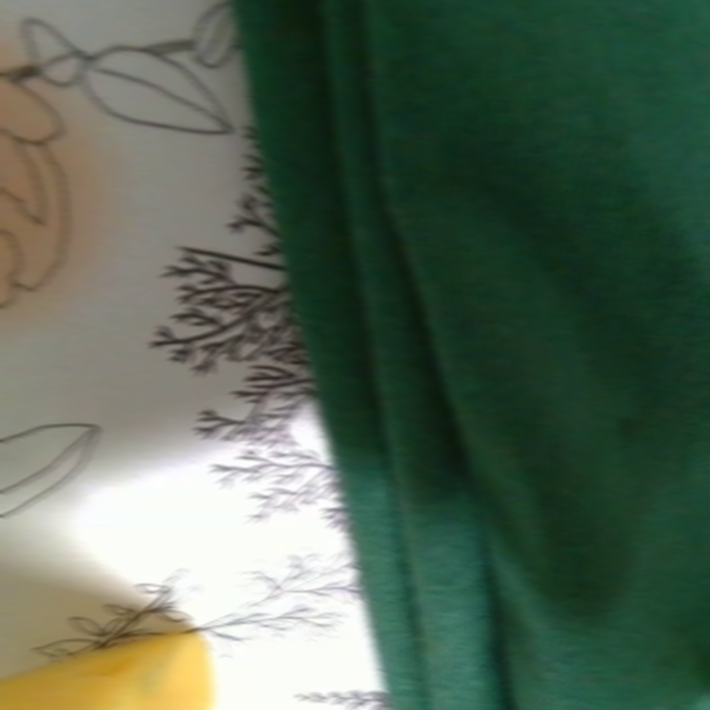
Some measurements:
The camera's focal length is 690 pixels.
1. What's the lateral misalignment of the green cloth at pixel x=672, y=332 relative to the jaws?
2.3 cm to the right.
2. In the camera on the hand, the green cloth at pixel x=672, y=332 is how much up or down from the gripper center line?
4.6 cm up.
